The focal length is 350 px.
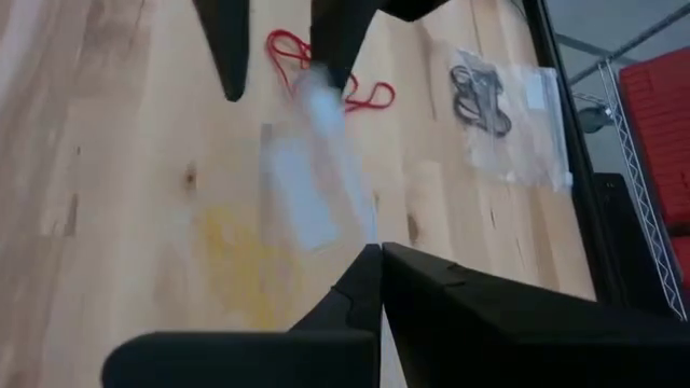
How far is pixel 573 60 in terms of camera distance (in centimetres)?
187.5

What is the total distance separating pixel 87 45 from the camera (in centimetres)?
25.9

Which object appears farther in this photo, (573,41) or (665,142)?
(573,41)

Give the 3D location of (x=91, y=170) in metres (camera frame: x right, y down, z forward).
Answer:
(-0.174, -0.017, 0.236)

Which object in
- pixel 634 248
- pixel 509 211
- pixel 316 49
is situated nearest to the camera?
pixel 316 49

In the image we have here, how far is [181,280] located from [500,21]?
484mm

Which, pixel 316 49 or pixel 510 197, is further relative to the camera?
pixel 510 197

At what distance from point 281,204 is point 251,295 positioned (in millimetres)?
73

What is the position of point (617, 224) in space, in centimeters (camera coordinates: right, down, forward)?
(52.2, 5.5, 66.7)

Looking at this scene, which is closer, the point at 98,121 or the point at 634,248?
the point at 98,121

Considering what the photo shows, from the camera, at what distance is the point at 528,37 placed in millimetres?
473

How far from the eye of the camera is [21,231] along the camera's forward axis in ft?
0.697

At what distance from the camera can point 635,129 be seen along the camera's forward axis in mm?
1176

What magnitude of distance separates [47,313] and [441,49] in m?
0.421

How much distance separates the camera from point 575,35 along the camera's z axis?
6.438 feet

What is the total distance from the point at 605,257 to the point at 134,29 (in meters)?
0.507

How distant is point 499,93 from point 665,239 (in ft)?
3.352

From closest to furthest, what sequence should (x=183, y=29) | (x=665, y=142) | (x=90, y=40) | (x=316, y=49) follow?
(x=316, y=49)
(x=90, y=40)
(x=183, y=29)
(x=665, y=142)

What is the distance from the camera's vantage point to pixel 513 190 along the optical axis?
1.237 ft

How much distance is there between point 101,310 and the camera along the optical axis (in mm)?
215

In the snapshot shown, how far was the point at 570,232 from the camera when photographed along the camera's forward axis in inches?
15.43

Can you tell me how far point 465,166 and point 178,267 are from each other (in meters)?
0.280

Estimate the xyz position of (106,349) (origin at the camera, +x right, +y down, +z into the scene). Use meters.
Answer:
(-0.146, 0.093, 0.210)
